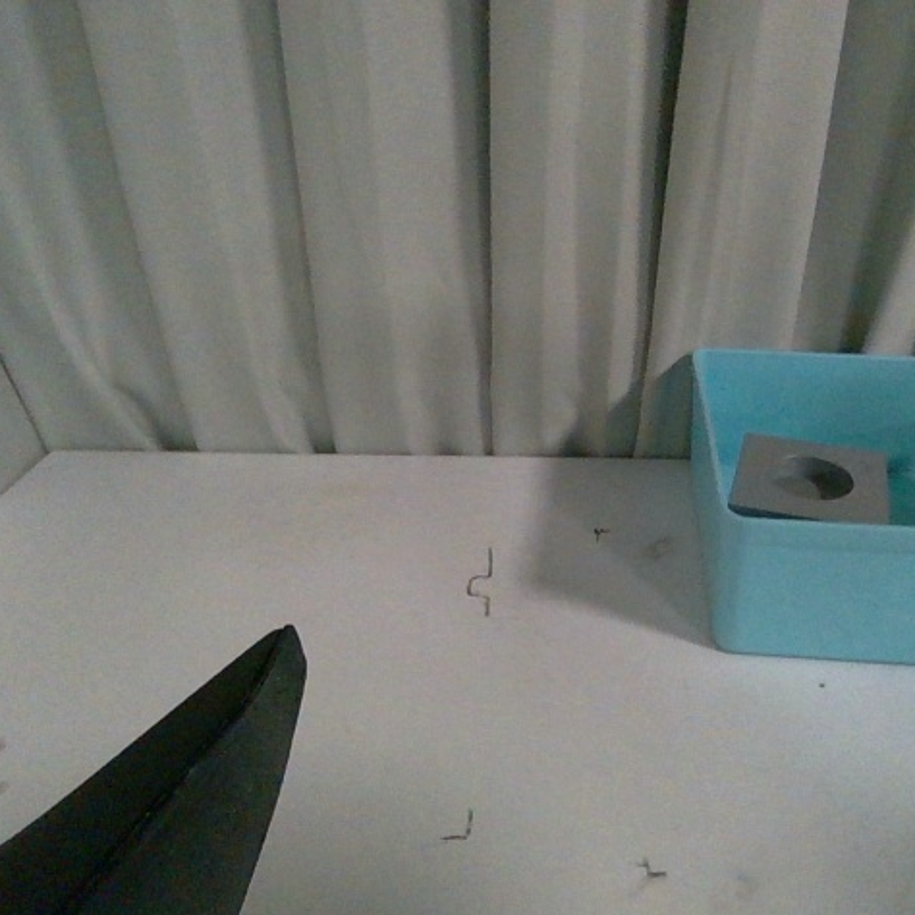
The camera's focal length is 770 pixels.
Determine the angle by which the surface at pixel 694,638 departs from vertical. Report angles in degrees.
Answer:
90
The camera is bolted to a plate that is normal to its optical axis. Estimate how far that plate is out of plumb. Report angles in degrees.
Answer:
31
